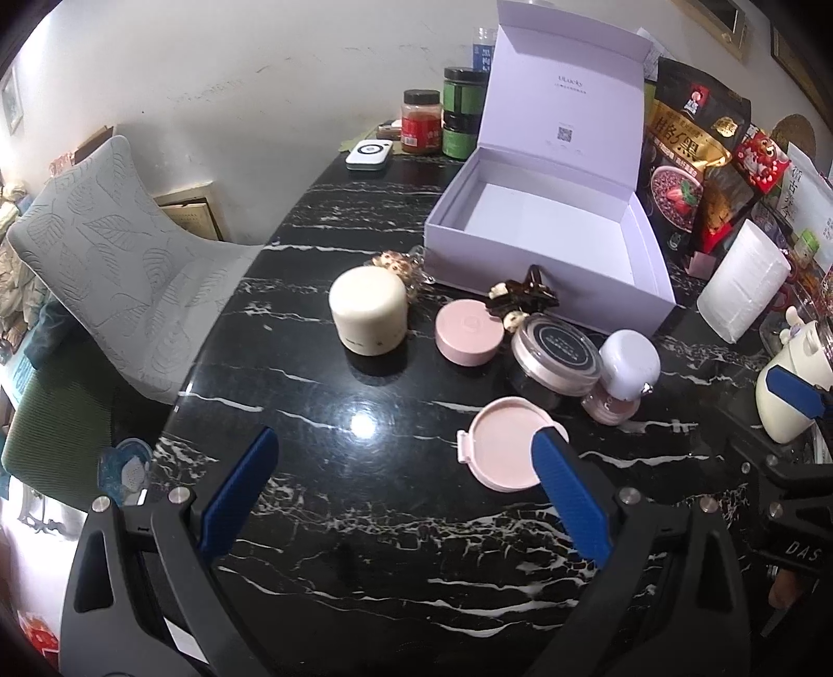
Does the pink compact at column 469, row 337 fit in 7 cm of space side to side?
yes
